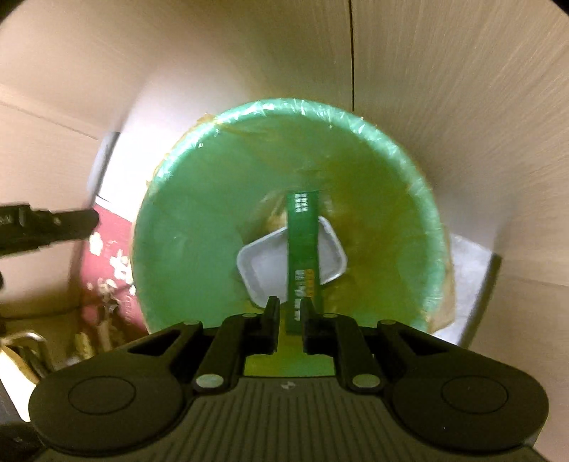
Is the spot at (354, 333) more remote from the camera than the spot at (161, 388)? yes
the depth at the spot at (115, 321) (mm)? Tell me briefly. 853 millimetres or so.
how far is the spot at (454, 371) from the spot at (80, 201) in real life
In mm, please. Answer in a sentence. It's about 1232 millimetres.
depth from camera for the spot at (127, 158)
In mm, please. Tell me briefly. 813 millimetres.
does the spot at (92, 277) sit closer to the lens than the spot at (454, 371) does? no
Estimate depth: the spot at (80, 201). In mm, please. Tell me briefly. 853 millimetres from the camera.
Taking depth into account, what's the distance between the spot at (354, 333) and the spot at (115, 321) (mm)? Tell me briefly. Best guess: 1083 millimetres.
